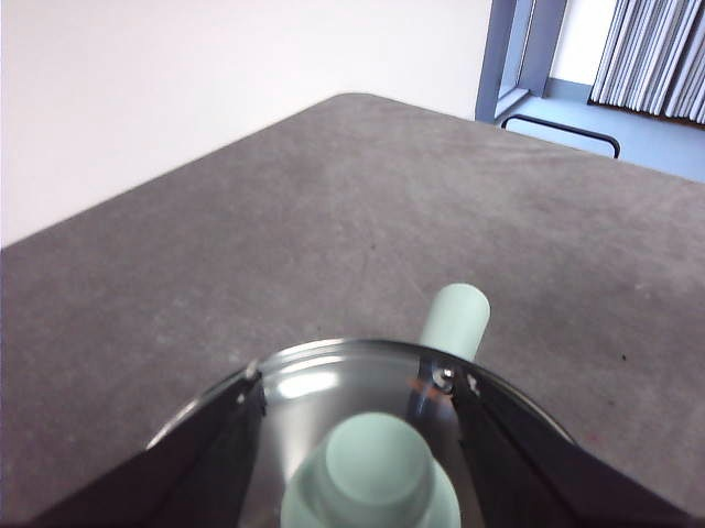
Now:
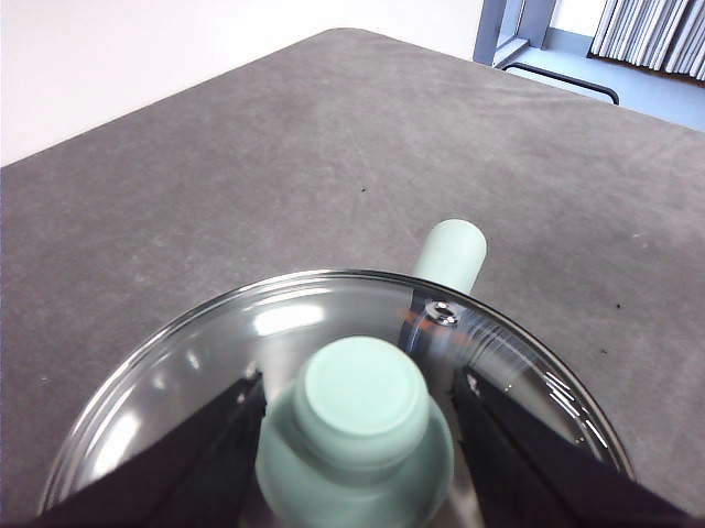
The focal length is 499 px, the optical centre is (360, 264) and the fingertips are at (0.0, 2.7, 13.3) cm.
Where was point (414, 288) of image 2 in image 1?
[421, 356]
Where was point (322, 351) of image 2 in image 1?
[339, 427]
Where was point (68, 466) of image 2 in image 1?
out of view
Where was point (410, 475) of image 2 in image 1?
out of view
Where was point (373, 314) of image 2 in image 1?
[386, 381]
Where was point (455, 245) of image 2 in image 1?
[460, 308]
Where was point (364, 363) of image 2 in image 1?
[376, 439]
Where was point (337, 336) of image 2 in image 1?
[352, 407]
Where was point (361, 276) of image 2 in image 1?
[372, 345]
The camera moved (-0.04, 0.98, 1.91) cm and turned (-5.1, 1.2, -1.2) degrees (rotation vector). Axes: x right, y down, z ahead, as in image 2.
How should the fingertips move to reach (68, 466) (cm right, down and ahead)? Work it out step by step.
Same point in image 1: out of view, so can't triangulate
Estimated depth ~ 13.5 cm
Right of the camera = (x - centre x) * depth / focal length = (68 - 360) * 13.5 / 499 = -7.9 cm
Down from the camera = (y - centre y) * depth / focal length = (466 - 264) * 13.5 / 499 = 5.5 cm
From the fingertips = (right, down, depth) - fingertips = (-7.9, 5.5, 13.5) - (0.0, 2.7, 13.3) = (-7.9, 2.8, 0.2) cm
Between the fingers? no
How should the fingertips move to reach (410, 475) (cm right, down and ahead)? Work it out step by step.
Same point in image 1: out of view, so can't triangulate
Estimated depth ~ 11.5 cm
Right of the camera = (x - centre x) * depth / focal length = (410 - 360) * 11.5 / 499 = 1.2 cm
Down from the camera = (y - centre y) * depth / focal length = (475 - 264) * 11.5 / 499 = 4.9 cm
From the fingertips = (right, down, depth) - fingertips = (1.2, 4.9, 11.5) - (0.0, 2.7, 13.3) = (1.2, 2.2, -1.8) cm
Between the fingers? maybe
